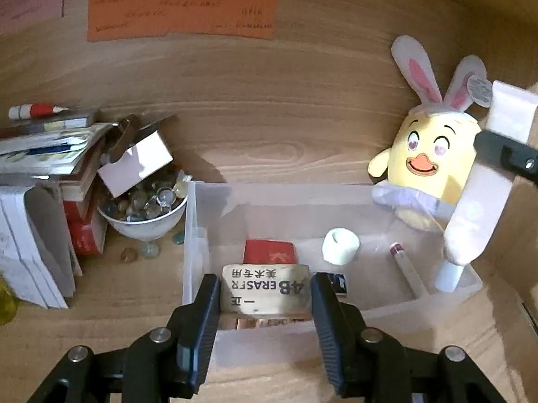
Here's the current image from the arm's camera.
what depth is the white cap located at [340, 245] at
Roughly is fine.
=> The camera is 12 inches from the white cap located at [340, 245].
Estimate depth: the pen located at [406, 270]. Roughly is fine.
=> It's about 12 inches away.
the depth at the red box located at [270, 253]? Roughly is fine.
=> 12 inches or so.
